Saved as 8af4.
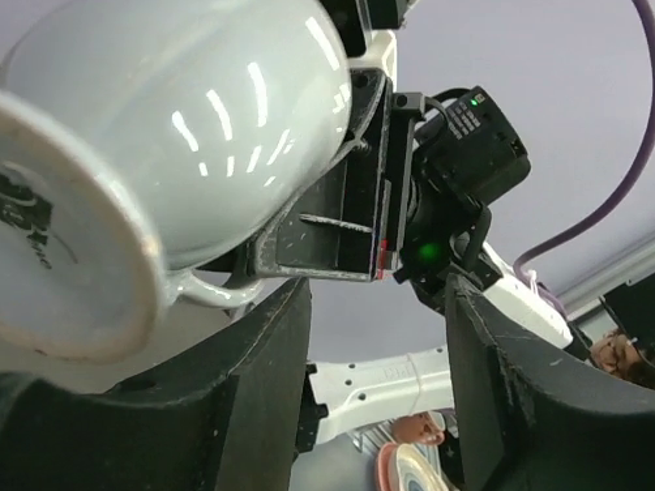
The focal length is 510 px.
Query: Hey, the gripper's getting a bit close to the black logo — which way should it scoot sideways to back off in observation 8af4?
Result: right
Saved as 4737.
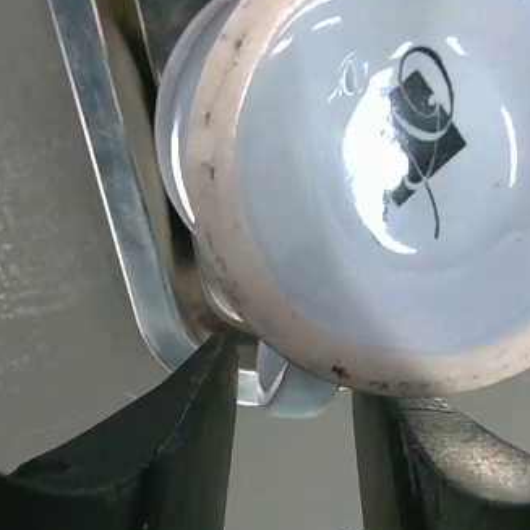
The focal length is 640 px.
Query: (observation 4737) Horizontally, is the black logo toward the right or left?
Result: right
